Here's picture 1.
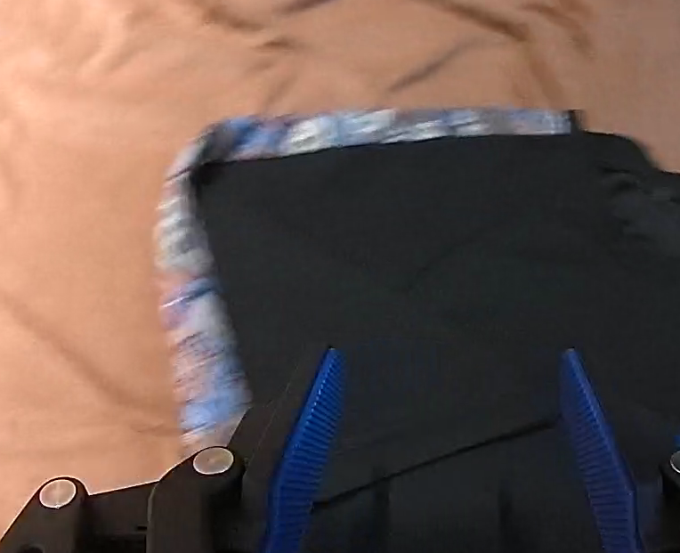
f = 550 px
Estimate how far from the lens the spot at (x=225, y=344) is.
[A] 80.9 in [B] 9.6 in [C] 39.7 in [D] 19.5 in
B
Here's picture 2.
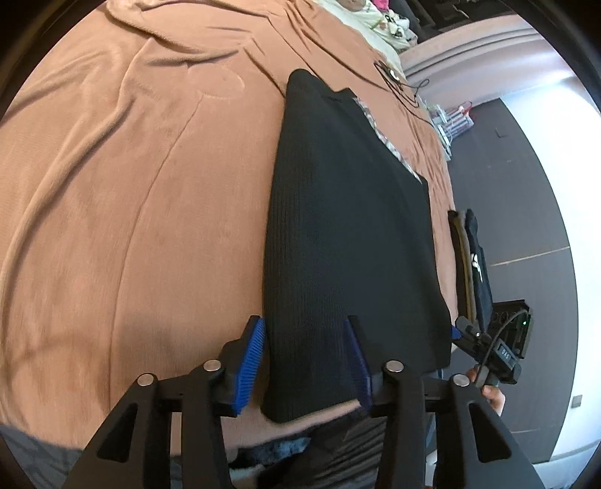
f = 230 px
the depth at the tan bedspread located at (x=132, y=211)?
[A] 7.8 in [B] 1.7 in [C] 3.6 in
C
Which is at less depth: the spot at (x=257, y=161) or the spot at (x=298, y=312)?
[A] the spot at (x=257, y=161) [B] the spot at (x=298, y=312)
B
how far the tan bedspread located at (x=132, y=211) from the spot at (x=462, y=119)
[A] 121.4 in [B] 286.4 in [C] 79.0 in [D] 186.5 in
C
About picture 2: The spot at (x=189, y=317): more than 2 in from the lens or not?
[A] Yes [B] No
A
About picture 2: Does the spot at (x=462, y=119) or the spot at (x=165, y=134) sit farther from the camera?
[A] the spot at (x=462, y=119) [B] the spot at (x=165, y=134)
A
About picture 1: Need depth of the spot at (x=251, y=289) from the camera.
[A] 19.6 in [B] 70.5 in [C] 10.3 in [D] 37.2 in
C
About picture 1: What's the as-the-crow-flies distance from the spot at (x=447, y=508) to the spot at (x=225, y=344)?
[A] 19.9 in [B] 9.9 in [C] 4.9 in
C
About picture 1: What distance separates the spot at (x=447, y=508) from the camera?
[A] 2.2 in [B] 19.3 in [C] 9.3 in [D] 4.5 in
C
